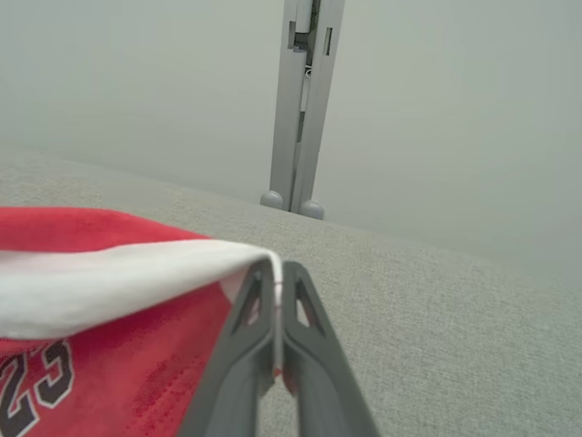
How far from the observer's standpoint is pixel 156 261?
10.8 centimetres

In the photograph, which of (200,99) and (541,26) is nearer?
(541,26)

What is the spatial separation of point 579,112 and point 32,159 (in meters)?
0.658

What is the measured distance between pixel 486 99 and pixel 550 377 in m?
0.415

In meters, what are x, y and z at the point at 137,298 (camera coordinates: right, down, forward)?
(-0.040, 0.021, 0.106)

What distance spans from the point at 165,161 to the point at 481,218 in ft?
1.748

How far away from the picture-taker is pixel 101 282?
4.20 inches

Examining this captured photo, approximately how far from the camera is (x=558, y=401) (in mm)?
238

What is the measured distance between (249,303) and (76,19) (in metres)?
0.757

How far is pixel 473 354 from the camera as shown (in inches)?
10.22

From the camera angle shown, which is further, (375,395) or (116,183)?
(116,183)

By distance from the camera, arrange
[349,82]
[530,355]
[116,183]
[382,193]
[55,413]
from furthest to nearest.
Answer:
[382,193] > [349,82] > [116,183] > [530,355] > [55,413]

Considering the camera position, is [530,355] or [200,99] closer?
[530,355]

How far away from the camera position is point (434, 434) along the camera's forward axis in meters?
0.207

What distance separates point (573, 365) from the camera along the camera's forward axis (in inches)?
10.46

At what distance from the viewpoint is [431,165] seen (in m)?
0.627

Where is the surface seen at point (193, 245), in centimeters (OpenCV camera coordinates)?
(-2.7, 0.8, 11.3)

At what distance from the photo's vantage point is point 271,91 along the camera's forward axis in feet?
2.102

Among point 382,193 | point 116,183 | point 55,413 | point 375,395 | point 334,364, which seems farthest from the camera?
point 382,193

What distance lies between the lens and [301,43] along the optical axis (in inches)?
23.73

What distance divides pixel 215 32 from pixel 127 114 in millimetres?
222

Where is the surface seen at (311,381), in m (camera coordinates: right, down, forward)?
(0.003, 0.028, 0.070)
